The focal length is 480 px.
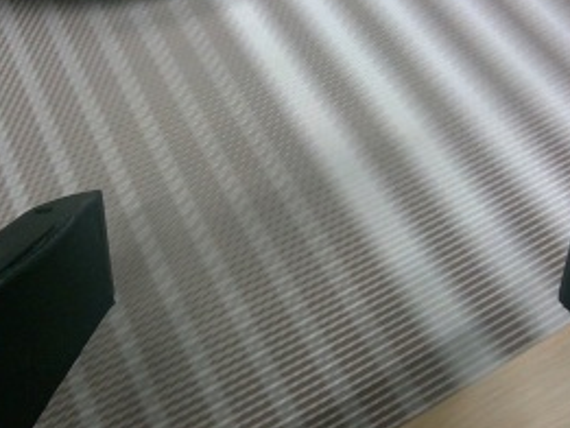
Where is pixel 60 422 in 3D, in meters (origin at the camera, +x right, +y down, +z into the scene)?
(-0.050, 0.046, 0.107)

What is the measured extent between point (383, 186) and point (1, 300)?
96 mm

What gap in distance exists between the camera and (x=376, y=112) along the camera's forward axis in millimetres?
141

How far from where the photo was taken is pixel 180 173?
13.2 centimetres

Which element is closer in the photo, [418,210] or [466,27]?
[418,210]

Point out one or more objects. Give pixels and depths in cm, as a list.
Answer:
- striped placemat (267, 151): 13.5 cm

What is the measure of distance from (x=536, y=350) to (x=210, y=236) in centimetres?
8.5

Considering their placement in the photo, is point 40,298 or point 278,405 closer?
point 40,298

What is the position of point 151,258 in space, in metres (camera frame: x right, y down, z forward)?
(-0.034, 0.011, 0.122)

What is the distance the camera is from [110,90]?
0.14m

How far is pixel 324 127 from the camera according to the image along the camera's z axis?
0.456ft

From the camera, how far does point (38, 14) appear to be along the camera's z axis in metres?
0.16

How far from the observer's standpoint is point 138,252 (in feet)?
0.40

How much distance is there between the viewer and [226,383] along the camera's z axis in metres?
0.11

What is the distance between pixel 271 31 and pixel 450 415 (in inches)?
4.84

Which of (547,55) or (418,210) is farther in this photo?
(547,55)

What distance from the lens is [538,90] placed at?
0.476ft

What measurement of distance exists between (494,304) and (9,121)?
0.472 ft
